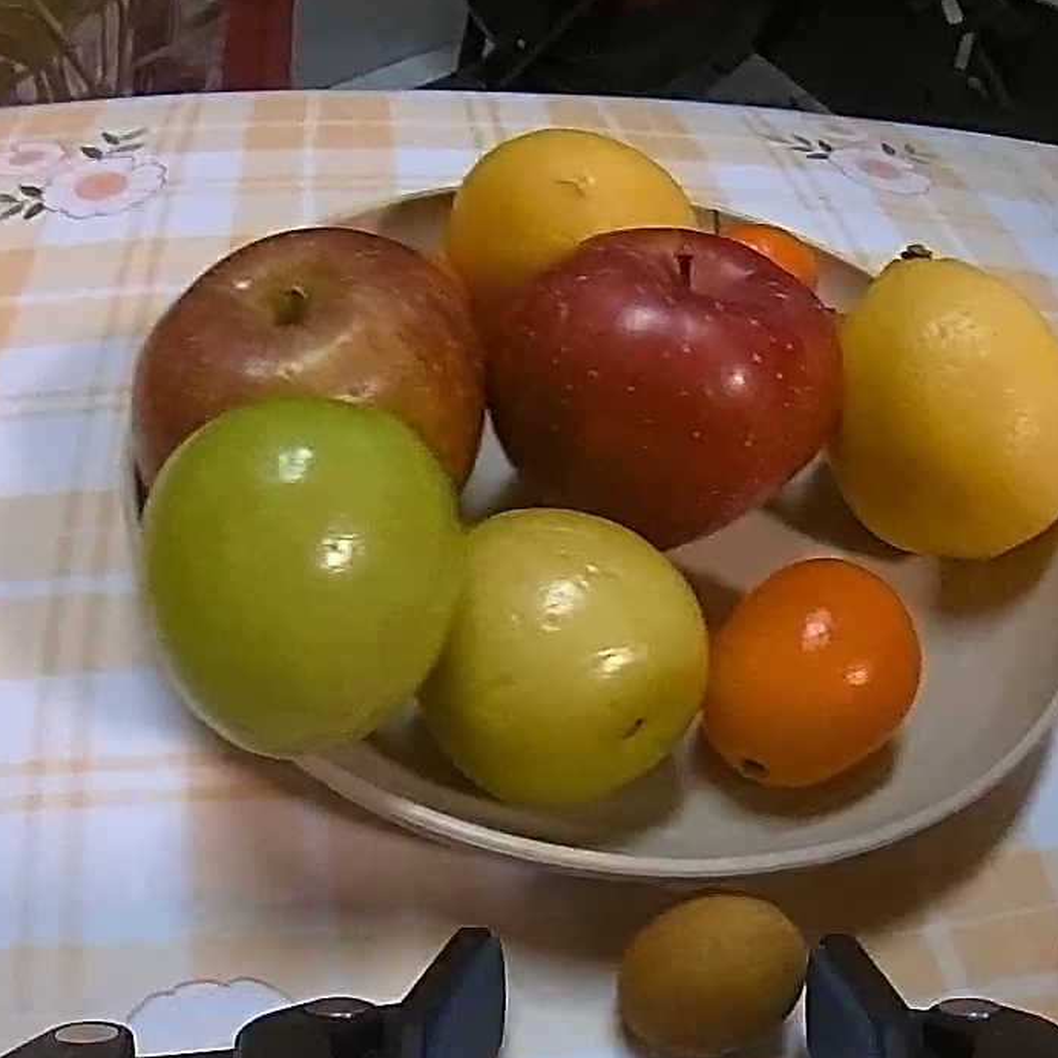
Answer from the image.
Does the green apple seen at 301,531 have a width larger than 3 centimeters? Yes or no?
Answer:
Yes.
